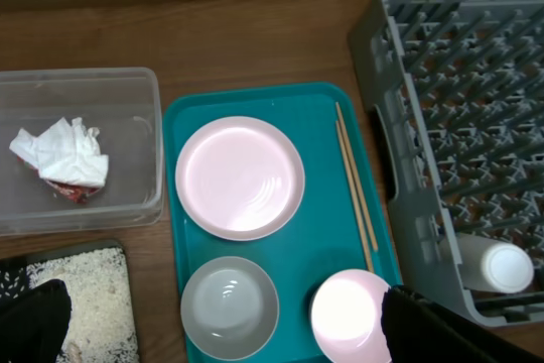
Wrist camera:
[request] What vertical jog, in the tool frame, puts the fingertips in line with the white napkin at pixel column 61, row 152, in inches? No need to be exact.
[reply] 3 in down.
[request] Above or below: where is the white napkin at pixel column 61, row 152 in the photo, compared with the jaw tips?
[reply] Above.
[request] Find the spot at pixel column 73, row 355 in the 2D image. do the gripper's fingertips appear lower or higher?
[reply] Higher.
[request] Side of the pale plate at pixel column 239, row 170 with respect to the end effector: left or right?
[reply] Right.
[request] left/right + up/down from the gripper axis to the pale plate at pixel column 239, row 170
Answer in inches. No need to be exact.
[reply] 1 in right, 5 in down.
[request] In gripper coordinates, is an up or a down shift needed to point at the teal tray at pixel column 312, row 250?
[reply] Down.
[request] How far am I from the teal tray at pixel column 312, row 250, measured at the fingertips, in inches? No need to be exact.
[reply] Approx. 16 in.
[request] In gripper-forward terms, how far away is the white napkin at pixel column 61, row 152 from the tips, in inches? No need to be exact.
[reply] Approx. 13 in.
